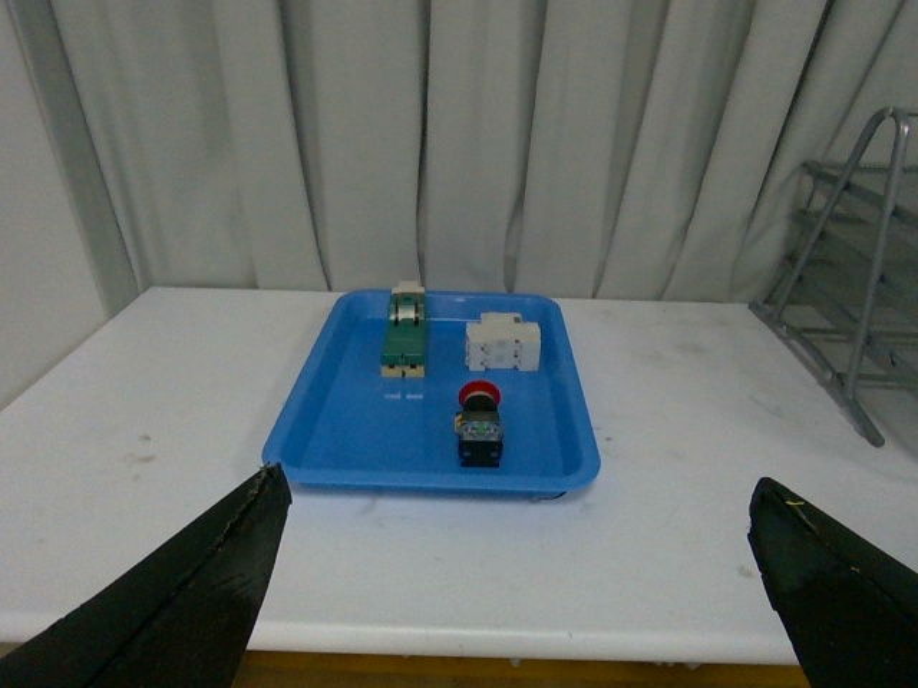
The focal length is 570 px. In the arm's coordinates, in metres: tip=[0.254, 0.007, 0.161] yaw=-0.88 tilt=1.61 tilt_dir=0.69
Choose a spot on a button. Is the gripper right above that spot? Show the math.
Button: at (479, 420)
Going straight down, the gripper lands: below the picture
Gap right in the picture ≈ 0.015 m
Gap up in the picture ≈ 0.316 m
Picture right, in the arm's axes = (cos(yaw), sin(yaw)) = (cos(-0.88), sin(-0.88)) = (0.637, -0.771)
Picture up, in the arm's axes = (-sin(yaw), cos(yaw)) = (0.771, 0.637)
Move = gap right × picture right + gap up × picture up = 0.015 × (0.637, -0.771) + 0.316 × (0.771, 0.637) = (0.253, 0.190) m
Target = tip + move = (0.254, 0.007) + (0.253, 0.190) = (0.507, 0.197) m
Distance to move = √(0.253² + 0.190²) = 0.316 m
Lined up (within 0.02 m)? 0.316 ≥ 0.02, so no
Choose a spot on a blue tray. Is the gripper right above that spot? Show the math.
Blue tray: at (353, 437)
Going straight down, the gripper lands: below the picture
Gap right in the picture ≈ -0.095 m
Gap up in the picture ≈ 0.335 m
Picture right, in the arm's axes = (cos(yaw), sin(yaw)) = (cos(-0.88), sin(-0.88)) = (0.637, -0.771)
Picture up, in the arm's axes = (-sin(yaw), cos(yaw)) = (0.771, 0.637)
Move = gap right × picture right + gap up × picture up = -0.095 × (0.637, -0.771) + 0.335 × (0.771, 0.637) = (0.198, 0.287) m
Target = tip + move = (0.254, 0.007) + (0.198, 0.287) = (0.452, 0.294) m
Distance to move = √(0.198² + 0.287²) = 0.349 m
Lined up (within 0.02 m)? 0.349 ≥ 0.02, so no
